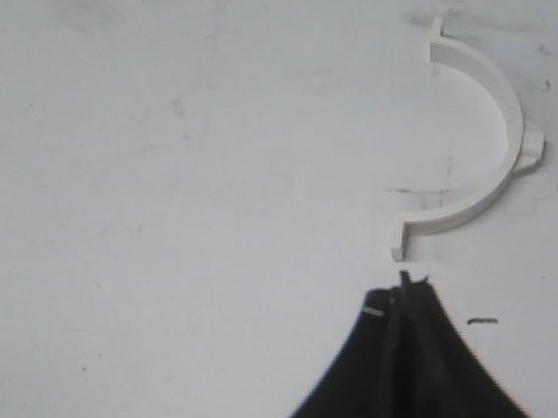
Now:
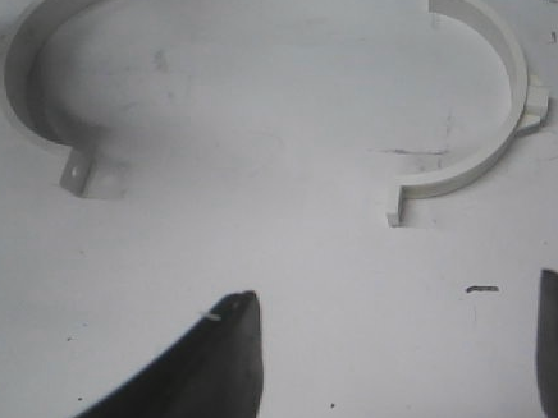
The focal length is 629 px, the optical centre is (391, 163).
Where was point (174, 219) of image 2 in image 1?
[187, 254]
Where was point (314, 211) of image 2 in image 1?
[320, 247]
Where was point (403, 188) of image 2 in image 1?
[406, 225]
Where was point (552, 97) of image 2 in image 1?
[546, 141]
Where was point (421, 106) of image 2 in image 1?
[423, 149]
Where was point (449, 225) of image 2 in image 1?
[450, 260]
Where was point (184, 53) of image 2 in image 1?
[201, 99]
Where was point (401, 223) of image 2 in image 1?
[404, 257]
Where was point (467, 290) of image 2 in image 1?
[468, 322]
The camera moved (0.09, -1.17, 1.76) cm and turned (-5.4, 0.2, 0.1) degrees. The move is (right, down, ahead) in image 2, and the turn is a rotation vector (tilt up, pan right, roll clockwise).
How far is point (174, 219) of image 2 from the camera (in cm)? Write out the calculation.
Same point in image 1: (187, 254)
Lens distortion: small
Corrected for the turn = (187, 254) rotated by (5.4, -0.2, -0.1) degrees = (187, 195)
Disparity in y = 195 − 219 = -24 px
Pixels from centre = 195 − 163 = 32 px
Depth = (focal length × move down − pixels from centre × move ahead) / disparity = (629 × (-1.17) − 32 × 1.76) / (-24) = (-735.93 − 56.32) / (-24) = -792.25 / (-24) = 33.0 cm
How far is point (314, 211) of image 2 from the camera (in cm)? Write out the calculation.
Same point in image 1: (320, 247)
Lens distortion: small
Corrected for the turn = (320, 247) rotated by (5.4, -0.2, -0.1) degrees = (318, 187)
Disparity in y = 187 − 211 = -24 px
Pixels from centre = 187 − 163 = 24 px
Depth = (focal length × move down − pixels from centre × move ahead) / disparity = (629 × (-1.17) − 24 × 1.76) / (-24) = (-735.93 − 42.24) / (-24) = -778.17 / (-24) = 32.4 cm
